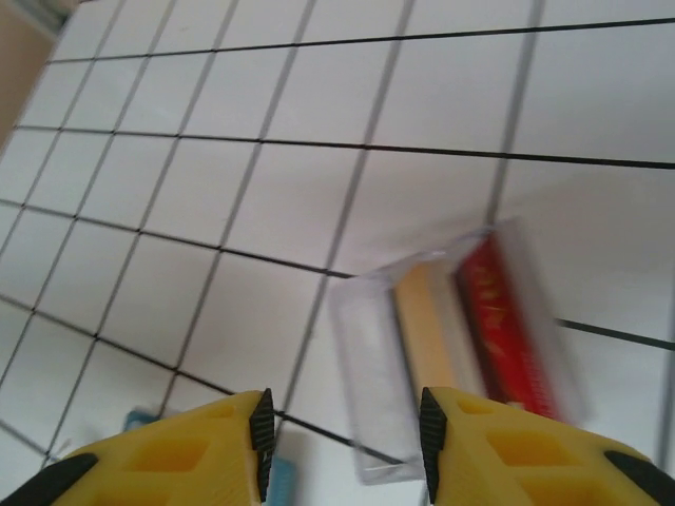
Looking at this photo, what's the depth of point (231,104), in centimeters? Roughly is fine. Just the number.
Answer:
39
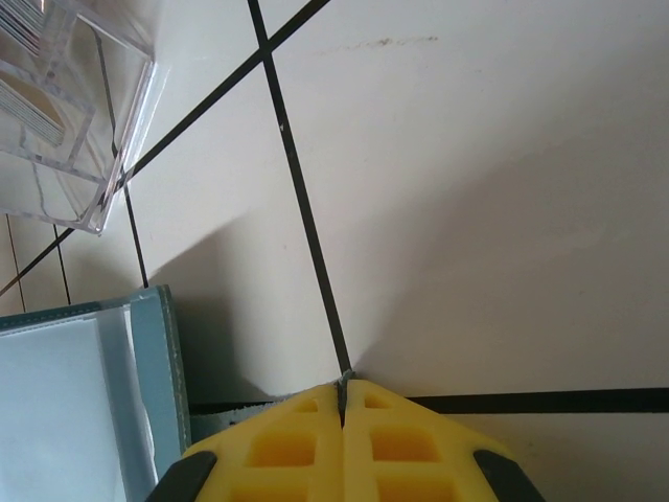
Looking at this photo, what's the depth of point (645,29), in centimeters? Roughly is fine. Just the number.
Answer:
6
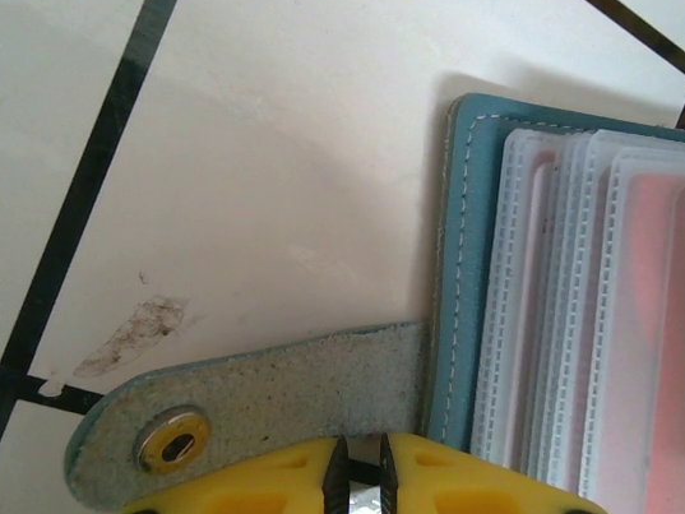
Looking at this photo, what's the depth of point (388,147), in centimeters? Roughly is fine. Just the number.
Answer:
9
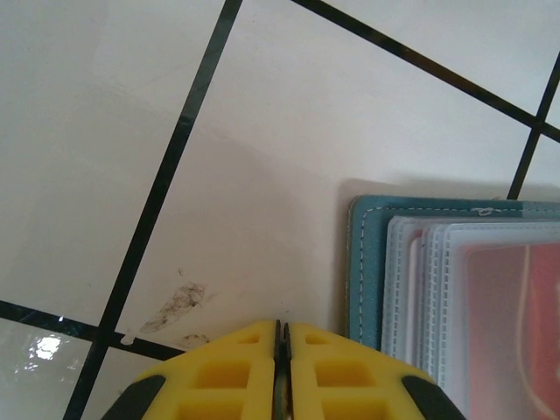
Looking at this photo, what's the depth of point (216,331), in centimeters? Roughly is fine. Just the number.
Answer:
9
